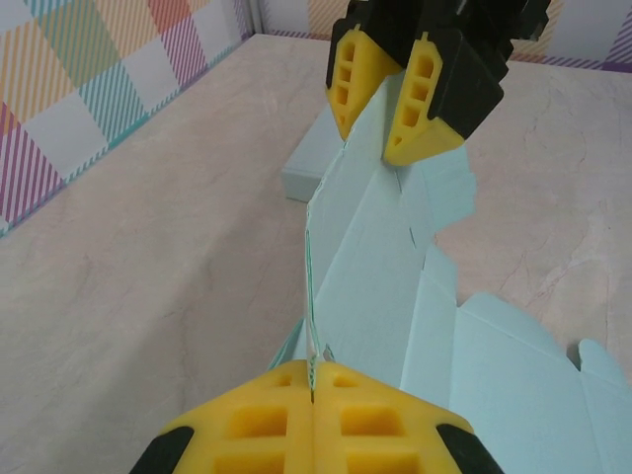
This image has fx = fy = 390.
The actual distance between the spot at pixel (177, 99) and the spot at pixel (376, 151) is close to 53.8 cm.
The photo places the spot at pixel (129, 181) at a depth of 50.1 cm.
Seen from the camera, the spot at pixel (54, 231) lies at a depth of 45.1 cm.
By my estimate, the spot at pixel (376, 151) is 19.5 cm from the camera.
The photo places the spot at pixel (133, 445) at a depth of 28.8 cm.
Looking at the spot at pixel (74, 97) and the spot at pixel (177, 99), what sits nearer the lens is the spot at pixel (74, 97).
